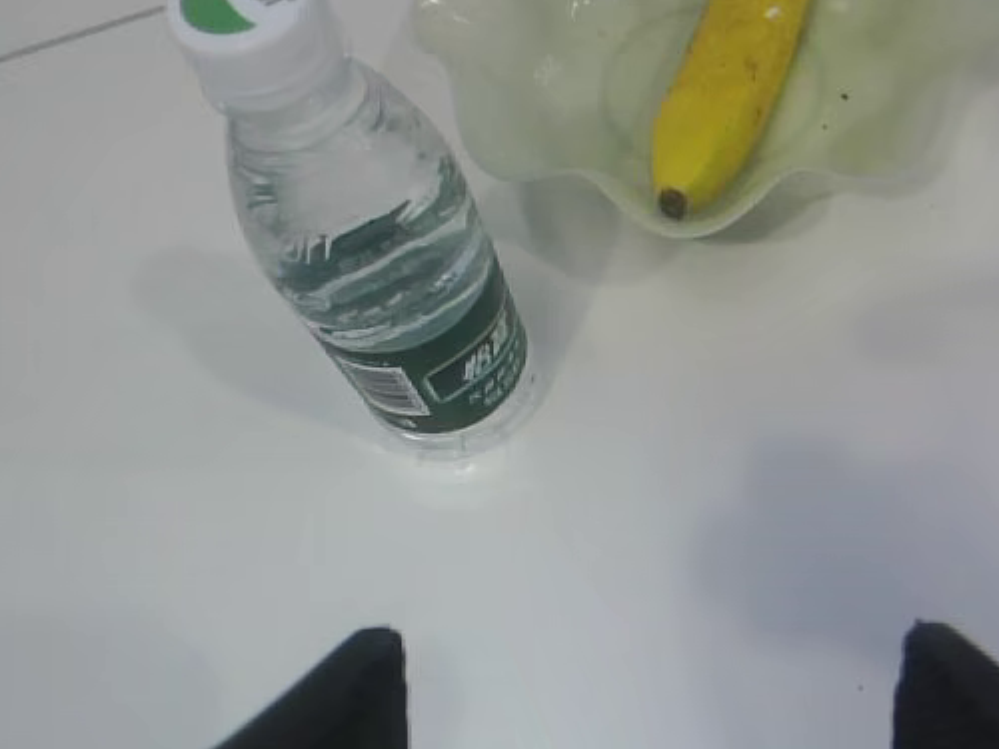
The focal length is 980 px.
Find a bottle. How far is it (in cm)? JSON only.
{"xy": [360, 224], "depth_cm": 23.8}
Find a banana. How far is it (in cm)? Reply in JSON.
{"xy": [720, 100], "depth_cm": 35.7}
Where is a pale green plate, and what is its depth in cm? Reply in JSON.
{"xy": [560, 70], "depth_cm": 41.4}
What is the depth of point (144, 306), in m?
0.389
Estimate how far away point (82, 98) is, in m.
0.440
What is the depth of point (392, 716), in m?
0.112
